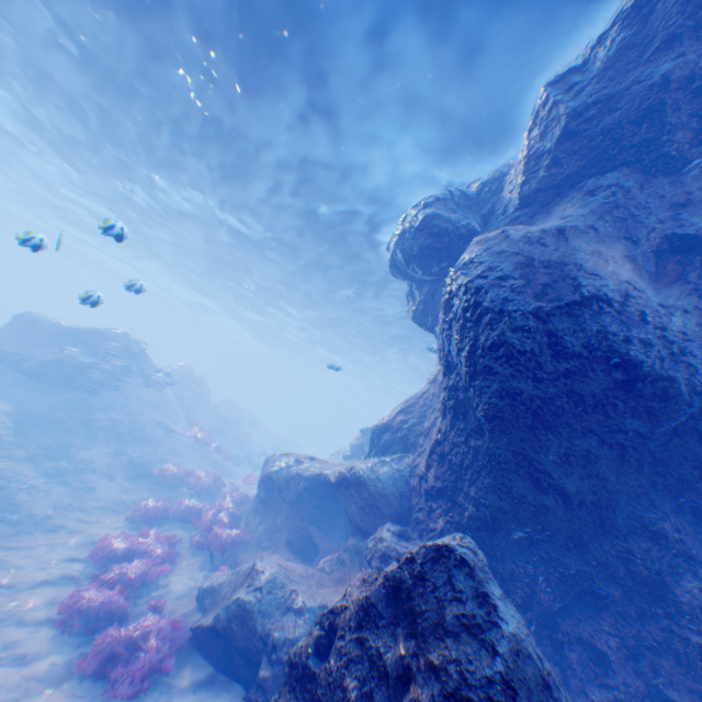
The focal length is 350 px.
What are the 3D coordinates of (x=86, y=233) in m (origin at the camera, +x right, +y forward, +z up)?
(-27.12, 35.94, 12.07)

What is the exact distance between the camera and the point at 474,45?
7594 mm

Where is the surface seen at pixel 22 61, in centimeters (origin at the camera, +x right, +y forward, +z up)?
(-1334, 1426, 1174)

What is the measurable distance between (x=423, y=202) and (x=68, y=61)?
14974 mm

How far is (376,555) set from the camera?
6965 mm

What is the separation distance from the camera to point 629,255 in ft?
18.4

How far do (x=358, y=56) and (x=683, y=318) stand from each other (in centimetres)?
910

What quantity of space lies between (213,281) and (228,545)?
2811cm

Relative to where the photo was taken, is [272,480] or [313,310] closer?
[272,480]

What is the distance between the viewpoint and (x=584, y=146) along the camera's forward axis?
20.3 feet

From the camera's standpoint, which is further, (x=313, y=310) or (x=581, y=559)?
(x=313, y=310)

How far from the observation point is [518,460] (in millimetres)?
5453

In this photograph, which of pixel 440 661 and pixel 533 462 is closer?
pixel 440 661

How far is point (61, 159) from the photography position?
21547 mm

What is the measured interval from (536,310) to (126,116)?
1828cm

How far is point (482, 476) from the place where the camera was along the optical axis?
5840 millimetres

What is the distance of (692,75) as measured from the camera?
16.3 ft

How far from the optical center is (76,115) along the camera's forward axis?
16.4 m

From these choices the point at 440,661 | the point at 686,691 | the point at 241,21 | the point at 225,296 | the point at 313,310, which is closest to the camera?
the point at 440,661

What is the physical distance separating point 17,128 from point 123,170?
6884 millimetres

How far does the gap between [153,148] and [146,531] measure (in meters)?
16.3

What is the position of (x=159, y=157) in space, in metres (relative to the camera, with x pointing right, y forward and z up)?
(-9.19, 16.86, 9.30)

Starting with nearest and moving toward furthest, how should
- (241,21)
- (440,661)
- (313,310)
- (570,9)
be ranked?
(440,661) < (570,9) < (241,21) < (313,310)
